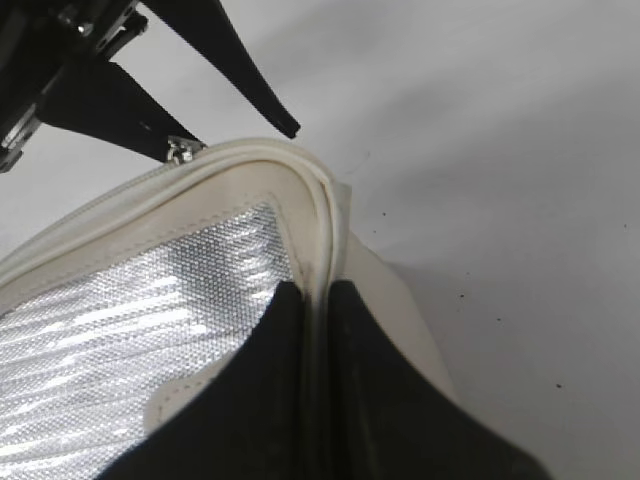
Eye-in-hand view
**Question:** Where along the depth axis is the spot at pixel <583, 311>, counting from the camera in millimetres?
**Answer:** 232 mm.

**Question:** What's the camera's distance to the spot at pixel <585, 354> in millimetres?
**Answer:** 225 mm.

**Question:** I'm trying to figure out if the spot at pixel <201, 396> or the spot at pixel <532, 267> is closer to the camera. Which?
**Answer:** The spot at pixel <201, 396>.

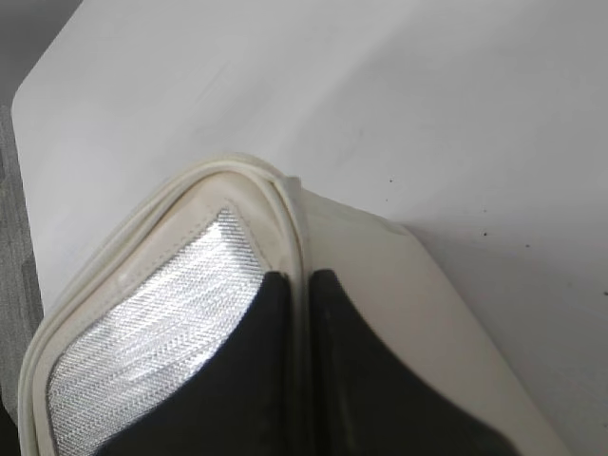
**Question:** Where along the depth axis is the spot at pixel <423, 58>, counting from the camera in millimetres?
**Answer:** 285 mm.

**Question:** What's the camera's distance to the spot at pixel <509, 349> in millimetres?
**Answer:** 233 mm.

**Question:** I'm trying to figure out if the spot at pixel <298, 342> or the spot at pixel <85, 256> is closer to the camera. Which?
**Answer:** The spot at pixel <298, 342>.

